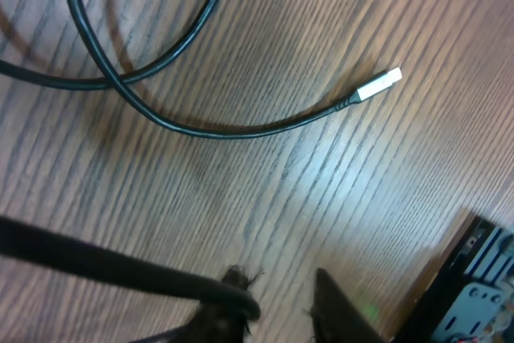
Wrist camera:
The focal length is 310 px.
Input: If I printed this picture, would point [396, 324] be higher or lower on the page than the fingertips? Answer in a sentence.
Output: Point [396, 324] is lower in the picture.
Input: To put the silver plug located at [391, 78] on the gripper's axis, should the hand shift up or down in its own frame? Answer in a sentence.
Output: In the gripper's frame, the vertical direction toward the silver plug located at [391, 78] is up.
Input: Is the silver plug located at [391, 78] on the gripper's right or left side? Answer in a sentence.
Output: To grasp the silver plug located at [391, 78], the jaws have to slide right.
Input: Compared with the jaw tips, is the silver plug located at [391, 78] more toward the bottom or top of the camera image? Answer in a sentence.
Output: The silver plug located at [391, 78] is nearer the top of the camera image than the jaw tips.
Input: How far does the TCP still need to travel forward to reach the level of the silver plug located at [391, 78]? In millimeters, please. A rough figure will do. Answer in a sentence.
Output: To be level with the silver plug located at [391, 78], the gripper must still advance 121 mm.
